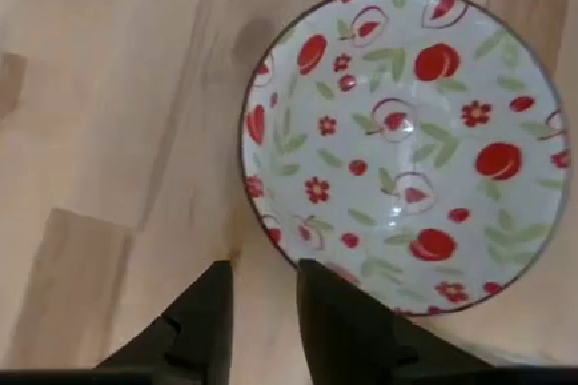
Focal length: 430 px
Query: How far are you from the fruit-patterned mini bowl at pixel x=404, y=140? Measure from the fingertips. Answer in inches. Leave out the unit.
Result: 5.1
